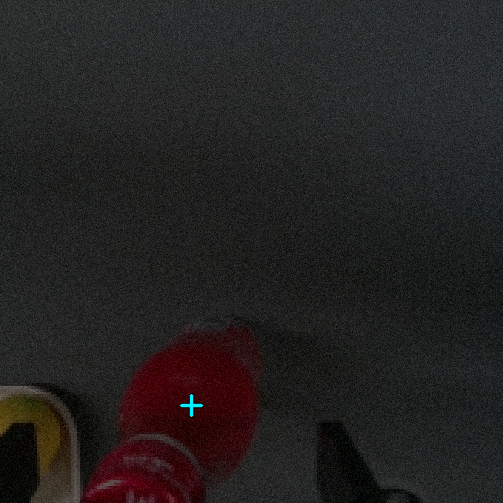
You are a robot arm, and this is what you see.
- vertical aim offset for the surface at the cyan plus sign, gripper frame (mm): up 11
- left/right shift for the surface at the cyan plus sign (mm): right 6
